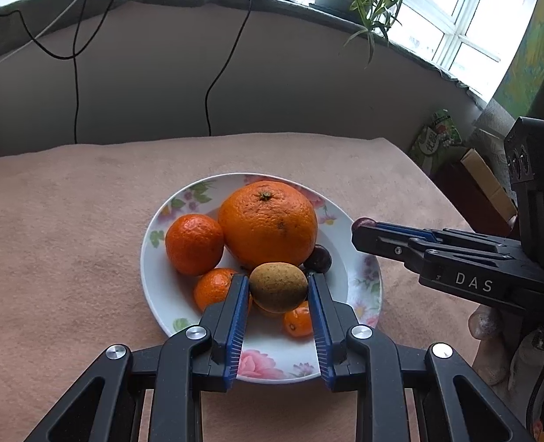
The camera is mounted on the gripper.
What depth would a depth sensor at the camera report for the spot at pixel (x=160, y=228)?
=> 181 mm.
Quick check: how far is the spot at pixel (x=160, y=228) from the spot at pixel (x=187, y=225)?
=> It's about 34 mm.
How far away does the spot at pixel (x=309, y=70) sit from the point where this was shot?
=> The camera is 453 mm from the spot at pixel (x=309, y=70).
